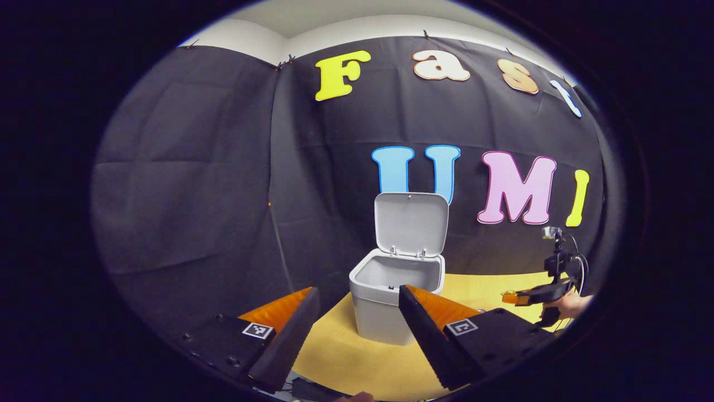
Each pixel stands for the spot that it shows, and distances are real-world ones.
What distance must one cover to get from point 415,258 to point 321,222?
0.550 meters

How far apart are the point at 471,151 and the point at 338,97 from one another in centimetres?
60.3

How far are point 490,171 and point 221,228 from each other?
1.043m

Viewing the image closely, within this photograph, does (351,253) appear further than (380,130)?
Yes

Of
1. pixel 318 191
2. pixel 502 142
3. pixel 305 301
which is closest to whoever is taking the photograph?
pixel 305 301

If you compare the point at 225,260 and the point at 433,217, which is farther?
the point at 225,260

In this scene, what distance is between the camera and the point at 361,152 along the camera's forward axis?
706 mm

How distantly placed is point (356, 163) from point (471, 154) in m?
0.464

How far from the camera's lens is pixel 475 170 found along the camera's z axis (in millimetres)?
535

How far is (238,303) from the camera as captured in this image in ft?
1.847

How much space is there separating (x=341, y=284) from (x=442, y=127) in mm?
1090

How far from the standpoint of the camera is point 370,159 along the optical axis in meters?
0.699

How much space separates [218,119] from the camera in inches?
18.36

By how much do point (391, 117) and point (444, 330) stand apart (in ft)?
2.328

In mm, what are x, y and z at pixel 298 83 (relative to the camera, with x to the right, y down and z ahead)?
(-304, -719, 675)

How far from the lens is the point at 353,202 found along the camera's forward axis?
807 mm

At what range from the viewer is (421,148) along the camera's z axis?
1.947ft

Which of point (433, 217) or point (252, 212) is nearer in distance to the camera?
point (433, 217)

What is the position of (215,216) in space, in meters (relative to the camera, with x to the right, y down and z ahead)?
(-0.540, 0.042, 0.521)

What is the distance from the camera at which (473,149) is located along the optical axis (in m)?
0.511

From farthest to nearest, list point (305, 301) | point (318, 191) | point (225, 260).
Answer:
point (318, 191) → point (225, 260) → point (305, 301)

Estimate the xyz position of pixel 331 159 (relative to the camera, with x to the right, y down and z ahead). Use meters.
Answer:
(-0.120, -0.244, 0.785)

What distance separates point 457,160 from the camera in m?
0.554
